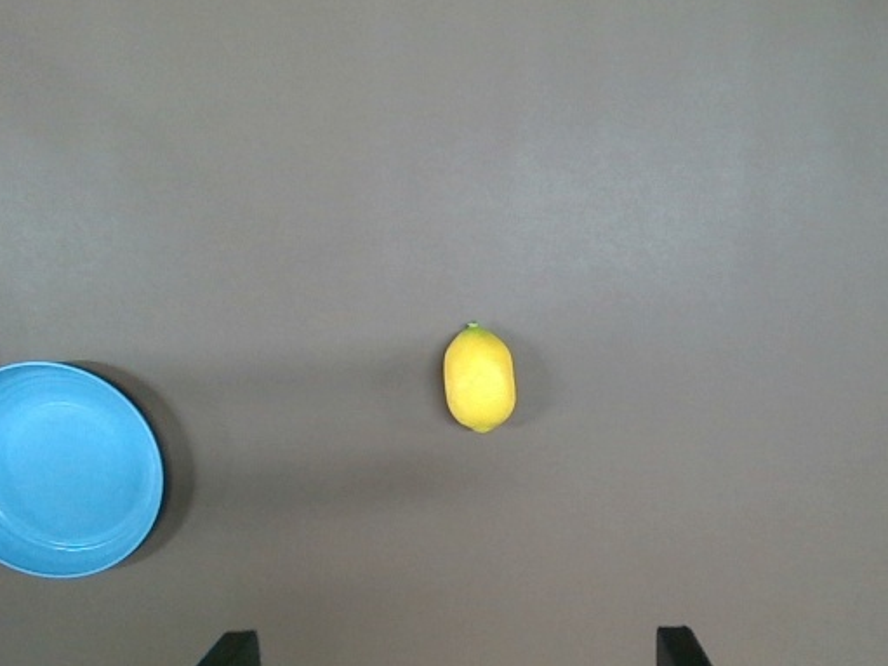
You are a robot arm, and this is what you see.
### To place the blue plate @ (54, 472) at the lemon, which direction across the image would it travel, left or right?
1. left
2. right
2

### Would you say the lemon is wider than 3.3 cm?
1. Yes
2. No
1

